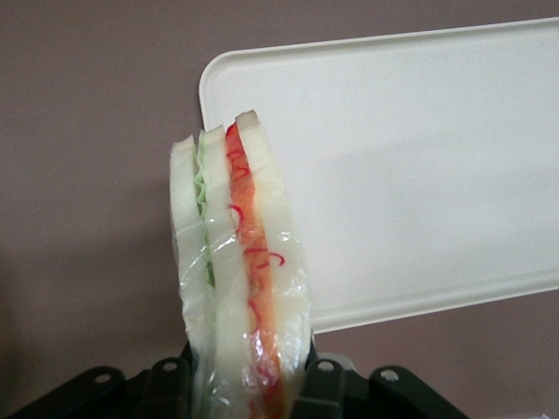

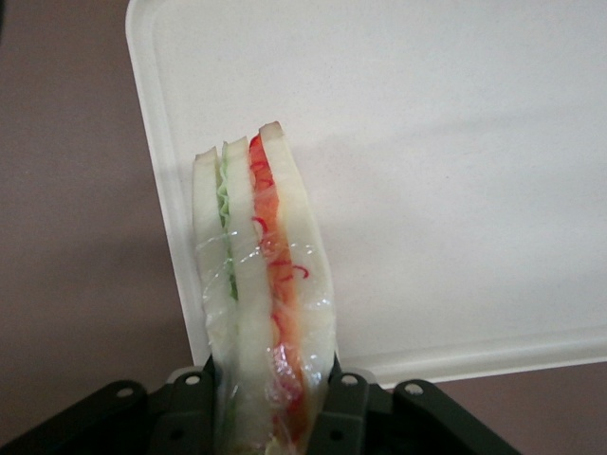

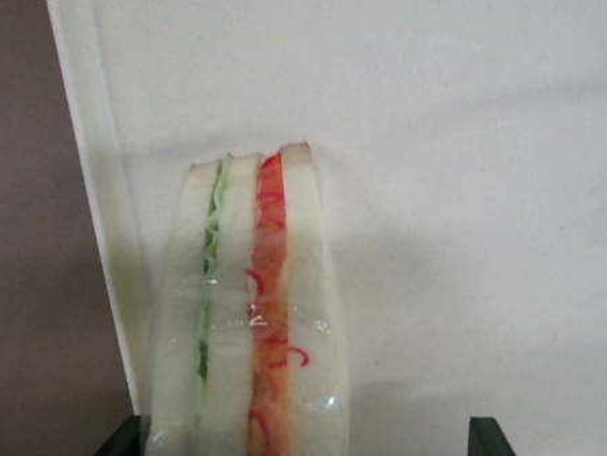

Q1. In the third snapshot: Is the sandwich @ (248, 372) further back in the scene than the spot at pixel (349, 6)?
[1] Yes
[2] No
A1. 2

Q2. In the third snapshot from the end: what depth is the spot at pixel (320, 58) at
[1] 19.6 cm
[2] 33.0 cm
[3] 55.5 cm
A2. 2

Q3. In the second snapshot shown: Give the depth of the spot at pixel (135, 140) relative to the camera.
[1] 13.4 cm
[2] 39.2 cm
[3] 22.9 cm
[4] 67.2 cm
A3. 3

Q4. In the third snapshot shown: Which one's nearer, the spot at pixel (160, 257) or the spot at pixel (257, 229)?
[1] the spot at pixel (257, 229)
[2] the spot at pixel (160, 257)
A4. 1

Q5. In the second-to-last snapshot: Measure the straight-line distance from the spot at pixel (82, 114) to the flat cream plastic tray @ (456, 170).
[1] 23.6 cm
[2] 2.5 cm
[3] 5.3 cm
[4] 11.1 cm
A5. 1

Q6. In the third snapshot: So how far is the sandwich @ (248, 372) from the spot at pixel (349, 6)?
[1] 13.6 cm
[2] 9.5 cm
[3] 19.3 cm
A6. 1

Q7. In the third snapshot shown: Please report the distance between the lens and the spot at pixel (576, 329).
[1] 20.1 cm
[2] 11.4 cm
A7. 1

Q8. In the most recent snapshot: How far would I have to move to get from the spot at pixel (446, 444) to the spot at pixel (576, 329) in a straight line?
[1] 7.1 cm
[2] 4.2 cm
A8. 1

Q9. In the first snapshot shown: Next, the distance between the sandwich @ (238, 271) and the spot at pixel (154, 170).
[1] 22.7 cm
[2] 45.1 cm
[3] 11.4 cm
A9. 1

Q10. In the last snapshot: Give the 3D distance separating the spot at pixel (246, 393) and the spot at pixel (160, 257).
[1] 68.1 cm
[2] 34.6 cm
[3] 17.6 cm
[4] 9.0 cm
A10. 4

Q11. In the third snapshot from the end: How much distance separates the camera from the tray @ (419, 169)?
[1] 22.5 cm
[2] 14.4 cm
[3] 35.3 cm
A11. 3

